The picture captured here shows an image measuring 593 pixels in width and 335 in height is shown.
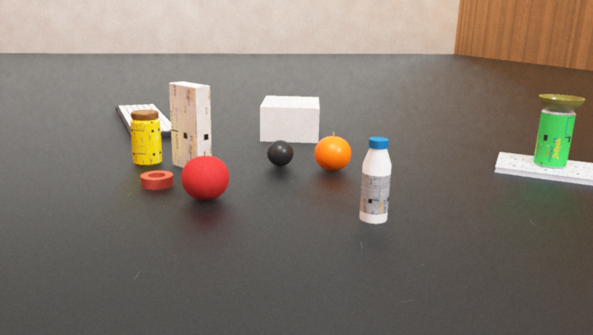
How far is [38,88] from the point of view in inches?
82.65

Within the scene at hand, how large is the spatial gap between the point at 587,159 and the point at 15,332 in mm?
1228

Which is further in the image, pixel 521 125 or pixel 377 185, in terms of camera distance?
pixel 521 125

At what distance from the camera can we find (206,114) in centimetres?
102.1

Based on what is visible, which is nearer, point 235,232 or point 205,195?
point 235,232

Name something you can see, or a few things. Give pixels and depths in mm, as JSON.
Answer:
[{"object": "bowl", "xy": [561, 104], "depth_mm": 1040}, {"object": "can", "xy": [554, 139], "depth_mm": 1069}, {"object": "jar", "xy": [145, 137], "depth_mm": 1048}, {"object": "box", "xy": [289, 119], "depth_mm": 1293}]

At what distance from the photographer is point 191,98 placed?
100.2 centimetres

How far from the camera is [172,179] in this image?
3.134 feet

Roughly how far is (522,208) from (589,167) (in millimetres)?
341

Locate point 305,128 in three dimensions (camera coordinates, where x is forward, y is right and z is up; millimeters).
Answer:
(1299, 24, 100)

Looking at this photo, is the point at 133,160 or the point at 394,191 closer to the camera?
the point at 394,191

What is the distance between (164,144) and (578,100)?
0.952 m

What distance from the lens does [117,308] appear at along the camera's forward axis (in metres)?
0.555

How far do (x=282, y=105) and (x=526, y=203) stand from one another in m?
0.638

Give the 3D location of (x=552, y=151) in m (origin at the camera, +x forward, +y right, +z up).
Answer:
(1.077, 0.544, 0.035)

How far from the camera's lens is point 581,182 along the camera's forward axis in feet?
3.383

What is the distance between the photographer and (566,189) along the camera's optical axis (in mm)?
994

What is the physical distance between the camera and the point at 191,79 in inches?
100.41
